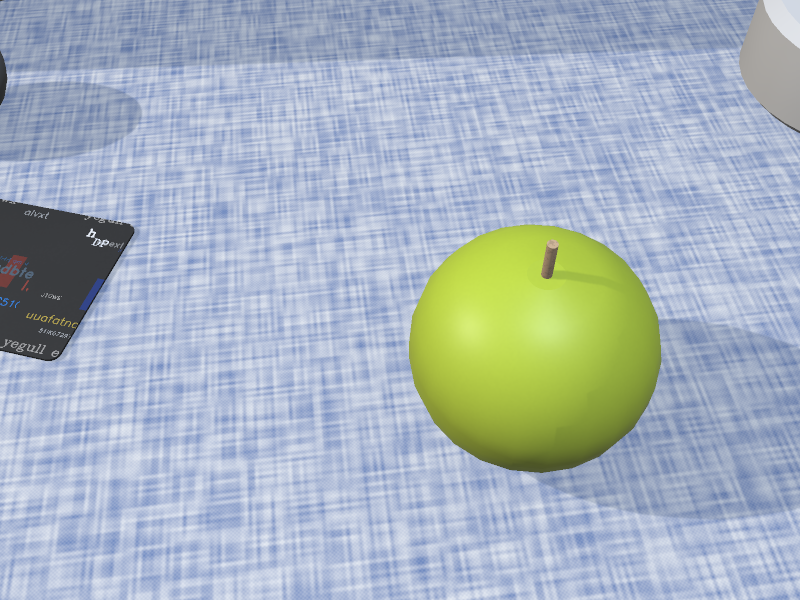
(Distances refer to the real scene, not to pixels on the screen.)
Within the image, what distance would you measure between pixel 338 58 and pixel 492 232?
0.490ft

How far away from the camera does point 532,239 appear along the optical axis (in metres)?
0.196

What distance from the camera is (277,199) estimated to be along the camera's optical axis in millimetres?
281

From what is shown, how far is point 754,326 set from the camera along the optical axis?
0.247m

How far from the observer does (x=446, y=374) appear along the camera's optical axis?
19.0 cm

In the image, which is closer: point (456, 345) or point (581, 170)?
point (456, 345)

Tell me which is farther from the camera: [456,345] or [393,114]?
[393,114]

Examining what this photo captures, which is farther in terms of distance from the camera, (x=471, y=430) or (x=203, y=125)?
(x=203, y=125)

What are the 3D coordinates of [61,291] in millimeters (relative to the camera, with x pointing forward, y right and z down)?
(256, -102, -3)

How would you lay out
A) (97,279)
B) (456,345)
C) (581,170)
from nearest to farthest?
(456,345), (97,279), (581,170)

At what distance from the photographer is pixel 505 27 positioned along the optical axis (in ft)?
1.109

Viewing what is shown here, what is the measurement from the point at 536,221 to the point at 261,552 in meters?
0.134

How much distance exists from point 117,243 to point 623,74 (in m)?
0.192

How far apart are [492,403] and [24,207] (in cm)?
17.9

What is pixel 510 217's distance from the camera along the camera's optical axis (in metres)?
0.275

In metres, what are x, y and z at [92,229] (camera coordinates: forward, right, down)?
(0.272, -0.098, -0.023)

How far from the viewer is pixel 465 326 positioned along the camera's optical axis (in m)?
0.187

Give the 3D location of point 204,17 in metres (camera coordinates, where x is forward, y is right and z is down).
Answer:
(0.344, -0.079, -0.114)

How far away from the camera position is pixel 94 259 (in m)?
0.264

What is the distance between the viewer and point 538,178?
28.6 centimetres

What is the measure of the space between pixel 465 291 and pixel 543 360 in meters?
0.024

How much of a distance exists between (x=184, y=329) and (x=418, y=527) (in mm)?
91

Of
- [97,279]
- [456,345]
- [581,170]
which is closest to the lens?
[456,345]
